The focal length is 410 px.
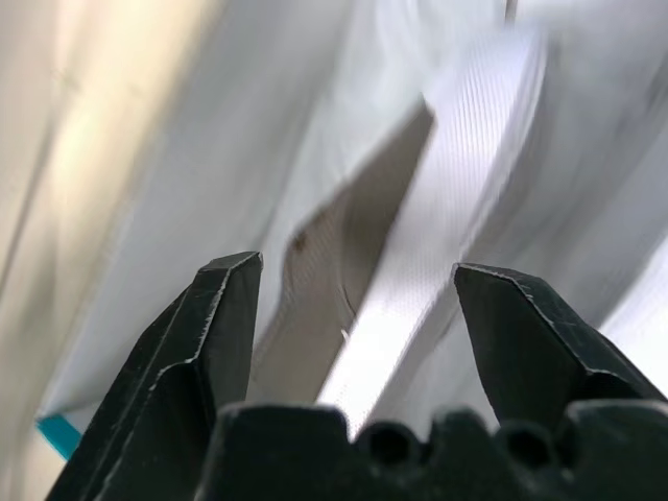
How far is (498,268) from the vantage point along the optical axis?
0.09 m

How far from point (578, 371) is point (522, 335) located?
1.3 cm

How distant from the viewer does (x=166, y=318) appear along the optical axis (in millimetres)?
67

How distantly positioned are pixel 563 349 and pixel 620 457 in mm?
16

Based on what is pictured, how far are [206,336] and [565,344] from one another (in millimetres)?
55

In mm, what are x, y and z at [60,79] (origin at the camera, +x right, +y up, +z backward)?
(-172, 107, -260)

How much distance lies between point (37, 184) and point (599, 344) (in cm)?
31.1

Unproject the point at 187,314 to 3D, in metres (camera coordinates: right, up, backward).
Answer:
(-0.023, -0.011, -0.067)

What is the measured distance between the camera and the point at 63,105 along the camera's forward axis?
25.8cm

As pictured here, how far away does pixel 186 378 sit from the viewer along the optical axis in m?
0.06

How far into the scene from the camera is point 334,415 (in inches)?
2.20

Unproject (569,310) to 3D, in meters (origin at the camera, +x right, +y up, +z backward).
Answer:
(0.041, -0.011, -0.070)

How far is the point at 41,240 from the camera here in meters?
0.26

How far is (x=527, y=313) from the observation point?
0.236 feet

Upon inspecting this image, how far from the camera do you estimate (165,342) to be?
63mm

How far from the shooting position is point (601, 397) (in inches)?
2.38

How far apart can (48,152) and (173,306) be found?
0.840 feet
